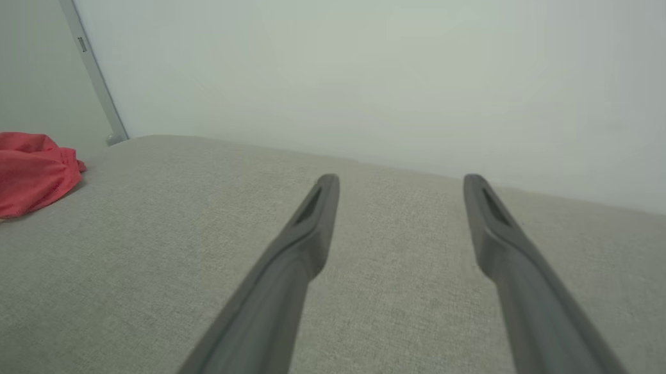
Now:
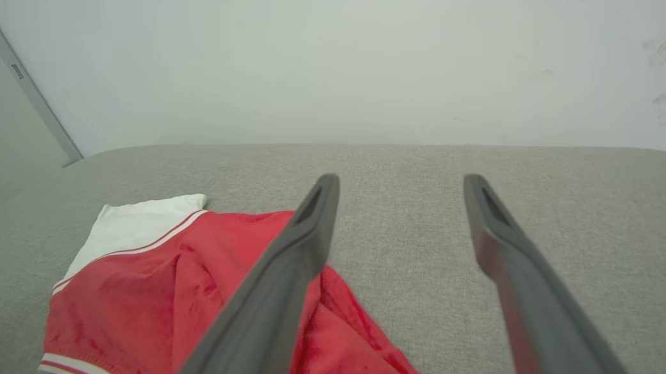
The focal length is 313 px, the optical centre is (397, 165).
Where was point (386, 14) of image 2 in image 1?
[452, 43]
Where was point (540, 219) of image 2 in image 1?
[608, 294]
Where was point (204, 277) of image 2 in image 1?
hidden
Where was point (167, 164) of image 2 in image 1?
[212, 161]
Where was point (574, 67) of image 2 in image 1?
[643, 124]
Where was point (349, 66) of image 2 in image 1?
[404, 89]
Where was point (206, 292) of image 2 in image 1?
hidden
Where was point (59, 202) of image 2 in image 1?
[101, 183]
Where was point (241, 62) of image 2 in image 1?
[298, 69]
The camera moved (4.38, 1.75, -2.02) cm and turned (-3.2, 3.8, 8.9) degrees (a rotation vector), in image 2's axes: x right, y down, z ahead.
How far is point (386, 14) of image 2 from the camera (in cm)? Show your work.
Same point in image 1: (452, 43)
Lens distortion: small
Corrected for the turn = (452, 43) rotated by (3.2, -3.8, -8.9) degrees = (411, 18)
Shift in x = 411 − 386 = 25 px
Pixels from centre = 411 − 397 = 14 px
Depth = (focal length × move right − pixels from centre × move ahead) / shift = (313 × 4.38 − 14 × (-2.02)) / 25 = (1370.94 − (-28.28)) / 25 = 1399.22 / 25 = 56.0 cm
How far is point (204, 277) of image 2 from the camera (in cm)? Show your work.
Same point in image 1: hidden, so can't triangulate
Depth by eye ≈ 25.7 cm
